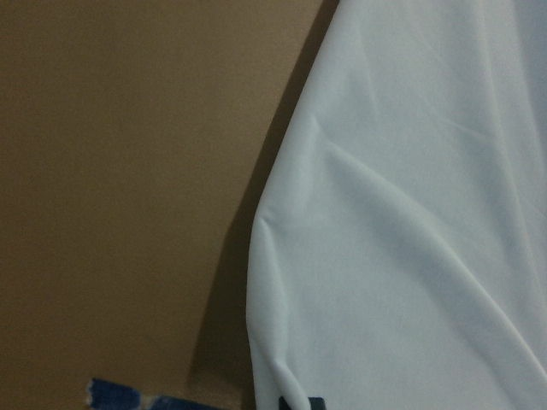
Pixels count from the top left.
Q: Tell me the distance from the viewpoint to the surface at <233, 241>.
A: Close to 170 mm.
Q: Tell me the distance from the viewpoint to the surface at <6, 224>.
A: Close to 135 mm.
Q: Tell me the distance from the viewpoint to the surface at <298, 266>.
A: Close to 181 mm.
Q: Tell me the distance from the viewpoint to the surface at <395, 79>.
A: Close to 214 mm.
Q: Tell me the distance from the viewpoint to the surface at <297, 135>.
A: Close to 186 mm.
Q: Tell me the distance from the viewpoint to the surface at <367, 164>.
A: Close to 202 mm.
